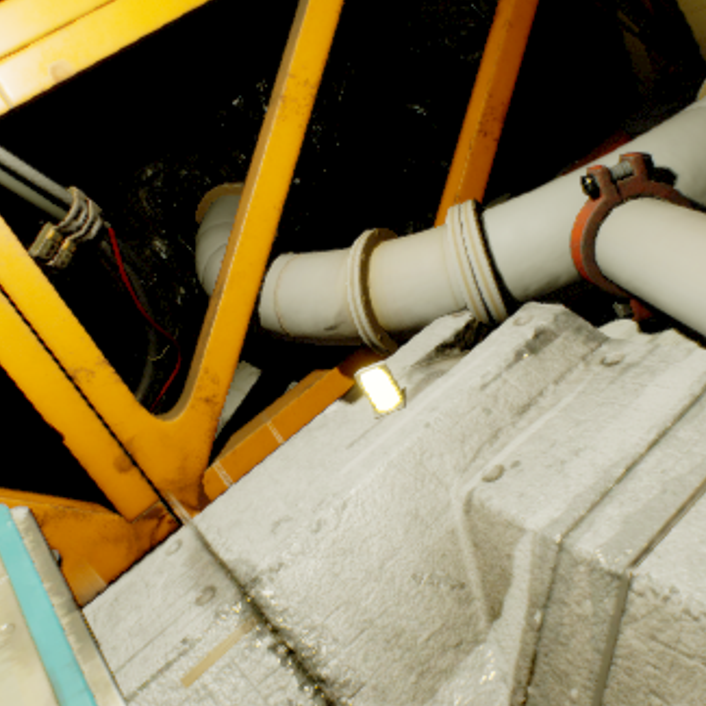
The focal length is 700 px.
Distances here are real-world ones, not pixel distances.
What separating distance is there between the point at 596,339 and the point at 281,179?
1863mm

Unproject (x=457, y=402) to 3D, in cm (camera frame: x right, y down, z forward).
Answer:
(36, 17, 254)

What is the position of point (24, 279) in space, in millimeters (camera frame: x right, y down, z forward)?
(-1529, -347, 3117)

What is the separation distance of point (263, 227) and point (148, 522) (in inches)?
65.0

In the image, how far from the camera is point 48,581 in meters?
2.22

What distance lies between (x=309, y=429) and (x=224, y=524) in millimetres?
540

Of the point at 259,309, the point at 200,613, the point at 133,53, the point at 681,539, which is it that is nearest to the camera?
the point at 681,539

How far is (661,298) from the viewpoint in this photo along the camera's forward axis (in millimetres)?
2405

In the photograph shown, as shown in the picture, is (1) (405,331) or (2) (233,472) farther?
(2) (233,472)

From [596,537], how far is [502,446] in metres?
0.56

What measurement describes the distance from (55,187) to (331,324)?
1484 millimetres

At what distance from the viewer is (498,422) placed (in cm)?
248

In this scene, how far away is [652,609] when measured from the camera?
1.69 m

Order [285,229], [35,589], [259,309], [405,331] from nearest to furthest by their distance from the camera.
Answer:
[35,589]
[405,331]
[259,309]
[285,229]

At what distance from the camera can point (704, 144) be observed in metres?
2.90

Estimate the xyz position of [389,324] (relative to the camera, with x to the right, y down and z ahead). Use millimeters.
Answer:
(163, -141, 3305)

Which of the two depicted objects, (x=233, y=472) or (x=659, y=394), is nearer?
(x=659, y=394)

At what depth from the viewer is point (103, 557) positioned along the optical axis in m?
3.47

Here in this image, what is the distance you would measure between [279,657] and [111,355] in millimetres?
3422

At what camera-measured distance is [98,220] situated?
345cm

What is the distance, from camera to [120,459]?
344 centimetres

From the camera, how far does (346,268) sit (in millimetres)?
3356

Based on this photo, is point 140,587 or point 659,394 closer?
point 659,394
